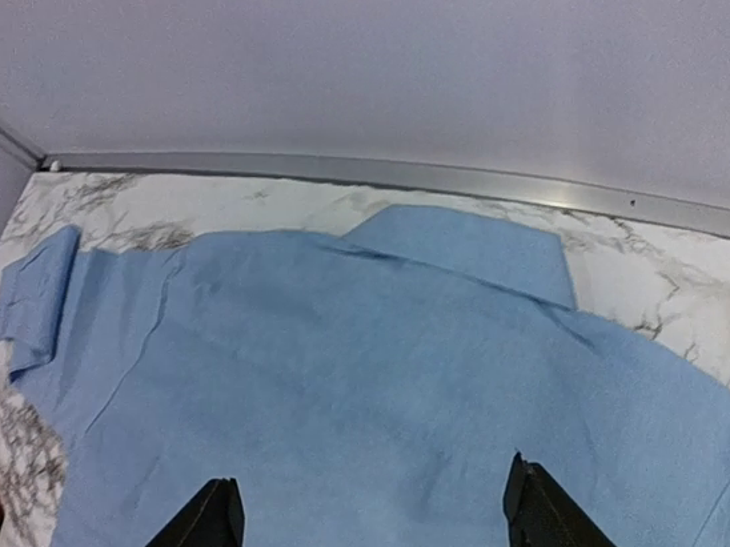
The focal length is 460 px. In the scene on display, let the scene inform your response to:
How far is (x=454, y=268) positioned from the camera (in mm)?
261

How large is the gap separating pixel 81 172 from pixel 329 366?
1.523 feet

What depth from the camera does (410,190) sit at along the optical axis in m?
0.32

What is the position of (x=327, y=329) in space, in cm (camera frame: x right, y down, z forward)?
(-2.3, 3.3, 27.3)

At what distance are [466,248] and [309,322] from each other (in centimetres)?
10.5

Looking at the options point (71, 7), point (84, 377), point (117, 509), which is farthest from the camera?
point (84, 377)

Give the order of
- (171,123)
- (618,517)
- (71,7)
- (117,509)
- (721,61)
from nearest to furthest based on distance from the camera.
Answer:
(721,61), (618,517), (71,7), (117,509), (171,123)

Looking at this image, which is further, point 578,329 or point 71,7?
point 71,7

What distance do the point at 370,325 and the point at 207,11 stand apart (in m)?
0.22

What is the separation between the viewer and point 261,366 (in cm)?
27.9

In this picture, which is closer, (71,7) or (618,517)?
(618,517)

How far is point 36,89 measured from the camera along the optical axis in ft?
1.29

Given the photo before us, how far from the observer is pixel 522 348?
0.24m

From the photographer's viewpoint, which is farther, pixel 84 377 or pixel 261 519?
pixel 84 377

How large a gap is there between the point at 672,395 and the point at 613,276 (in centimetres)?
8.0

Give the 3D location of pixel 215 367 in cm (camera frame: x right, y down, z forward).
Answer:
(-10.1, 6.4, 29.5)

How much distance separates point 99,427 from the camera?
13.00 inches

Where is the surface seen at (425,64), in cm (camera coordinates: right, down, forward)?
(3.5, -11.9, 24.1)

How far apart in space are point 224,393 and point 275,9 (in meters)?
0.24

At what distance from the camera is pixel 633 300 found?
0.787 ft

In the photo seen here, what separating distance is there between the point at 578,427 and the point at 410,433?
92mm

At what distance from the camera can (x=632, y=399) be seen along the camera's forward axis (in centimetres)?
21.8

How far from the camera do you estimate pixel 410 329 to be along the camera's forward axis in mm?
256
